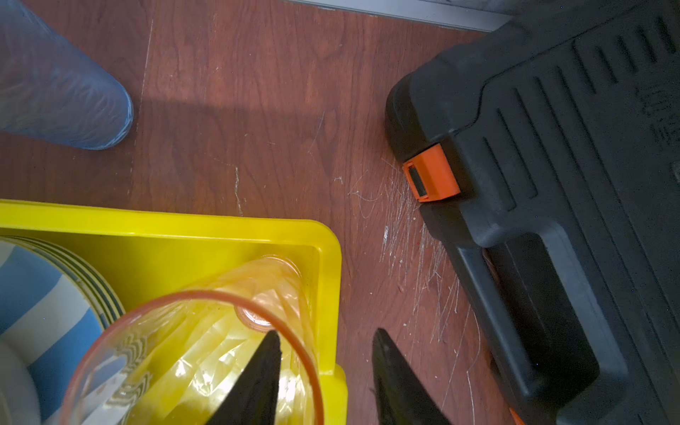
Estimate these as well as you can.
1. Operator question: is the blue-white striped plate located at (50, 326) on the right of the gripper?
No.
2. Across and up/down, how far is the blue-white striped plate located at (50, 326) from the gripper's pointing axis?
The sideways and vertical offset from the gripper's axis to the blue-white striped plate located at (50, 326) is 0.198 m left and 0.062 m down.
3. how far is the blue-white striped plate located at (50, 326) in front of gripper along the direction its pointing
Along the gripper's pointing direction, the blue-white striped plate located at (50, 326) lies ahead of the fingertips by 0.058 m.
